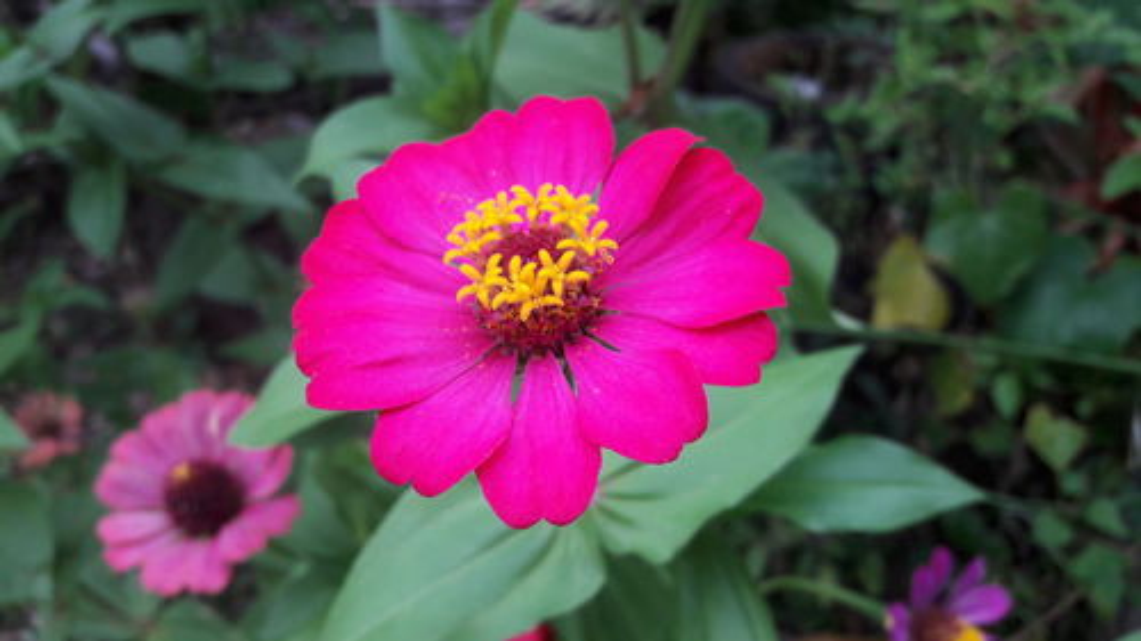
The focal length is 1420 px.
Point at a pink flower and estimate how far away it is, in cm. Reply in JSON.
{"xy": [537, 304], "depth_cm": 17.8}
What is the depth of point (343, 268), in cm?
18.1
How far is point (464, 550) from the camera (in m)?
0.206
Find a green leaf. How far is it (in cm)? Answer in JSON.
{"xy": [719, 459], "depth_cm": 21.1}
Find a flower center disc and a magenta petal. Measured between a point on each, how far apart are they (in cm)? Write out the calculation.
Flower center disc: pixel (532, 265), depth ≈ 17.9 cm
Magenta petal: pixel (382, 345), depth ≈ 17.4 cm
Offset across the image ≈ 2.1 cm
Depth offset = 17.9 - 17.4 = 0.5 cm
Total distance = √(offset across the image² + depth offset²) = √(2.1² + 0.5²) = 2.2 cm
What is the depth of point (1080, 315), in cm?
28.5
